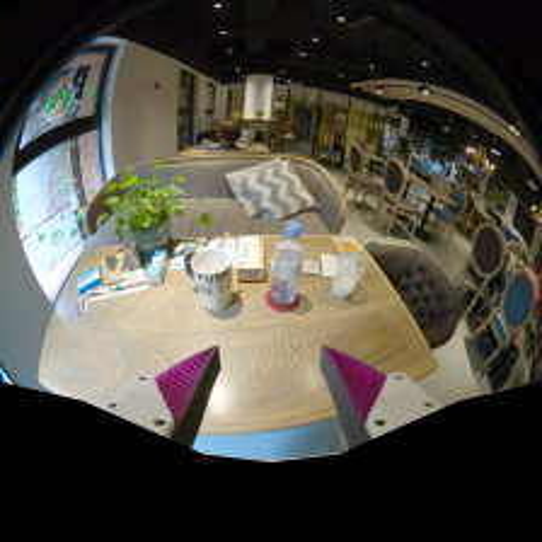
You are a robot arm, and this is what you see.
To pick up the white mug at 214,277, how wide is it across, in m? It's about 0.079 m across.
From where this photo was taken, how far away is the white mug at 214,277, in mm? It's about 423 mm away.
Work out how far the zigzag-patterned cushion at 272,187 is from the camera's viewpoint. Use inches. It's about 51.3 in away.
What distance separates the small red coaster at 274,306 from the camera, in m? Its depth is about 0.531 m.
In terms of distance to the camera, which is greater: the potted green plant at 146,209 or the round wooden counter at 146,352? The potted green plant sits farther back.
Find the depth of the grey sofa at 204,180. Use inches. Looks like 55.9 in.
